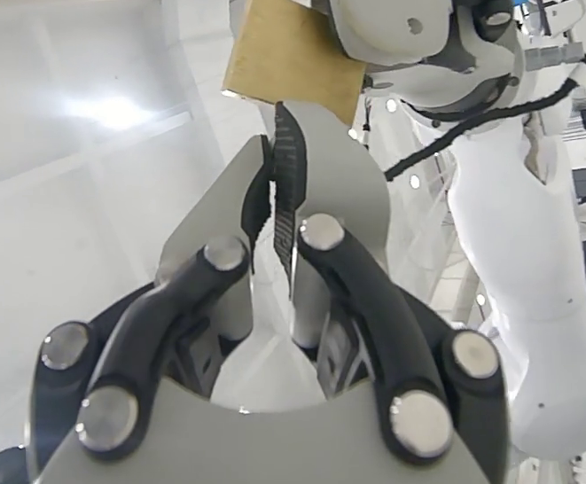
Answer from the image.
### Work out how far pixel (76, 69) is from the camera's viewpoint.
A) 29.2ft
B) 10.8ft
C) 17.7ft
B

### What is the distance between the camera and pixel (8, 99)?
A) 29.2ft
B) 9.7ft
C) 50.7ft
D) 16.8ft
B

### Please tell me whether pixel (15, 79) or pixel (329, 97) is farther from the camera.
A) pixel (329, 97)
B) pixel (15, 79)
B

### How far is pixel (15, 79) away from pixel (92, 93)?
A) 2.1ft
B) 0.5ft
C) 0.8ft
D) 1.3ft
A

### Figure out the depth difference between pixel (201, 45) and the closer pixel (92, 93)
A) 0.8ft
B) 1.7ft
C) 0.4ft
B

